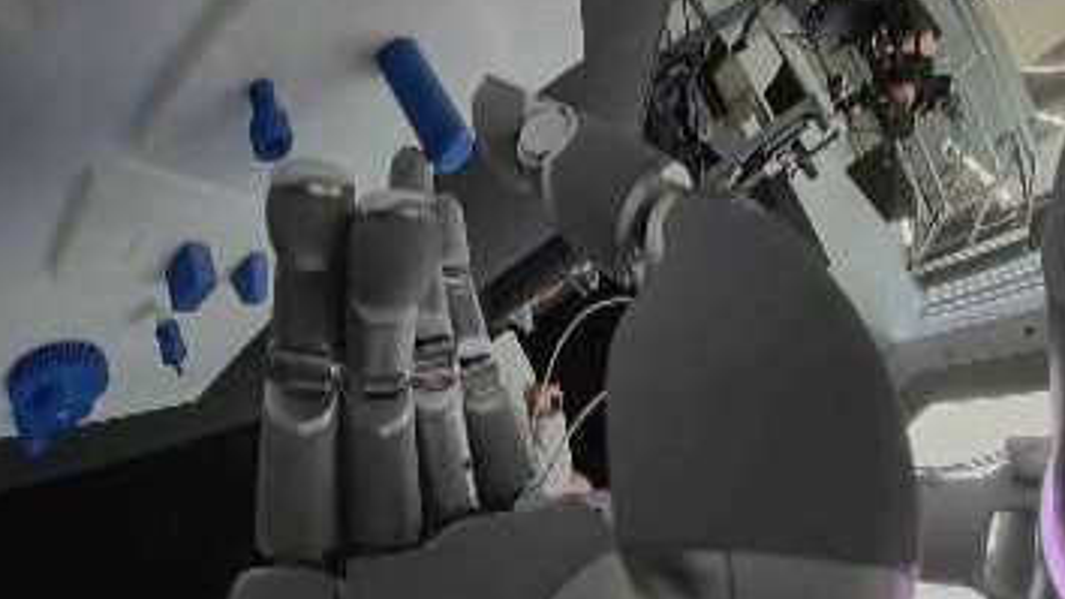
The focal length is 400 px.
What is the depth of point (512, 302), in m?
1.23
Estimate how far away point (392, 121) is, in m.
0.17
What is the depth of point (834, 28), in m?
1.79
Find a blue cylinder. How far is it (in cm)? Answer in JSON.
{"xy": [443, 136], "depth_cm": 12.3}
